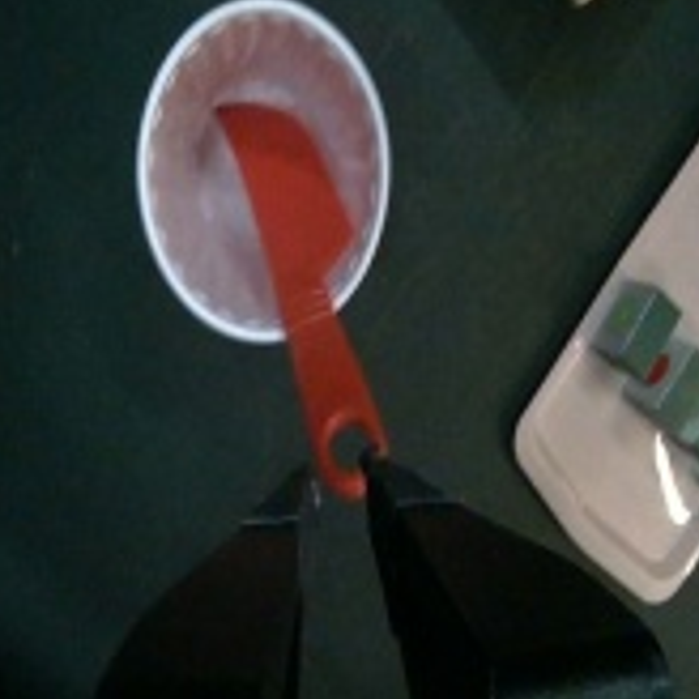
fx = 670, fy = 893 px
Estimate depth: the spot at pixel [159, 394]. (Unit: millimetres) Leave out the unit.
294
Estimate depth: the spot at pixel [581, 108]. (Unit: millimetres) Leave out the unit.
307
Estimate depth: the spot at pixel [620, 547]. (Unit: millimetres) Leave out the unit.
341
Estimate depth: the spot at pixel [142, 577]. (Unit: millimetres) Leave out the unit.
304
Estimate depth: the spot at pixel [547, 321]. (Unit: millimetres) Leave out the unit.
319
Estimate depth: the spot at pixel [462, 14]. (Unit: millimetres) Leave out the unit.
293
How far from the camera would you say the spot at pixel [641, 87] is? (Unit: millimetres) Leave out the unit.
311
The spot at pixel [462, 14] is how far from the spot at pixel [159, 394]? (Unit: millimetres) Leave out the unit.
181
